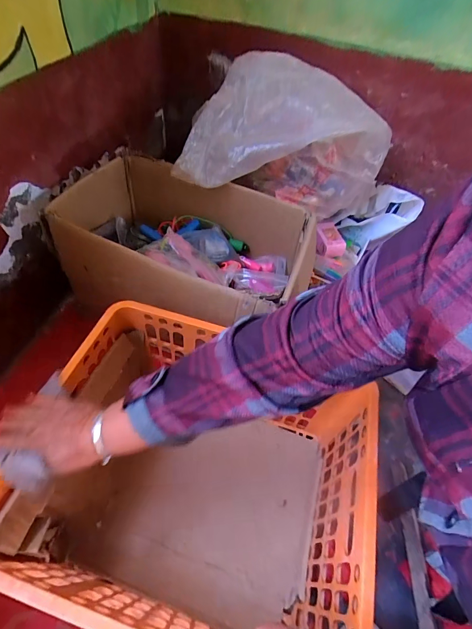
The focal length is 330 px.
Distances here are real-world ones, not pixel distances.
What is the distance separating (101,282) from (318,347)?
54.8cm

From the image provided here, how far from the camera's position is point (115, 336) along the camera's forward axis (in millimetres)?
587

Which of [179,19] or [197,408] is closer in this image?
[197,408]

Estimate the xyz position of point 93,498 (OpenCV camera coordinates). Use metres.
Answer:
(-0.268, 0.346, 0.623)

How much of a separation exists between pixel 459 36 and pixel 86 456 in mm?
1239

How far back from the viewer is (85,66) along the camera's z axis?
82.1 cm

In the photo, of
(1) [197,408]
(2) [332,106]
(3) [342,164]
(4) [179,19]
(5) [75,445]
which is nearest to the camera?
(1) [197,408]

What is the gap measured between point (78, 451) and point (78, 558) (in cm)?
28.4

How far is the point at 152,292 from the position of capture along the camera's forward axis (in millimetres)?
668

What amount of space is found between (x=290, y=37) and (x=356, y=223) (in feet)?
2.007

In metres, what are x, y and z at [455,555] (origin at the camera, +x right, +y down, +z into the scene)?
(0.170, 0.186, 0.256)

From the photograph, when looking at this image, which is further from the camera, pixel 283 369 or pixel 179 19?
pixel 179 19

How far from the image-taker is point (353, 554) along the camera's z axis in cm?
41.0

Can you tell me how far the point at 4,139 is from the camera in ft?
2.141

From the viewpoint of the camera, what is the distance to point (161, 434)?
0.380 meters

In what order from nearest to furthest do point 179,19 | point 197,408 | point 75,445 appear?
point 197,408 < point 75,445 < point 179,19

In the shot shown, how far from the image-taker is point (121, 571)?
0.559 metres

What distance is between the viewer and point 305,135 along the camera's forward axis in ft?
2.395

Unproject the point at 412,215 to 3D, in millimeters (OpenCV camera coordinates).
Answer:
(549, -308, 1033)

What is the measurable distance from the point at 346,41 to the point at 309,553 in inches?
48.04

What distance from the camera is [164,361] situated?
687 mm

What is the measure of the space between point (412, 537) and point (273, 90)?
3.217 ft

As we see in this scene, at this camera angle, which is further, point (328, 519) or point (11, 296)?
point (11, 296)
